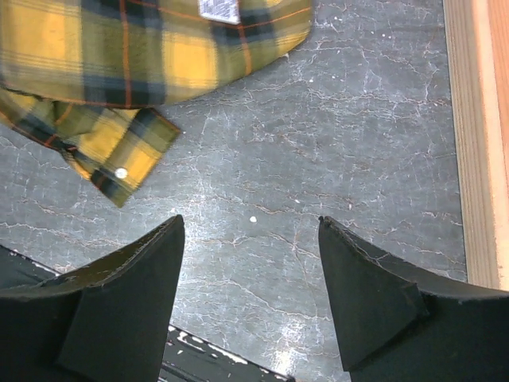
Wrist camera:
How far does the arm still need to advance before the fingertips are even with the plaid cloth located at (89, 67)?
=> 21.0 cm.
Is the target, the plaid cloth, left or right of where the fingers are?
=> Left.
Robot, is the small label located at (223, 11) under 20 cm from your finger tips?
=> Nope.
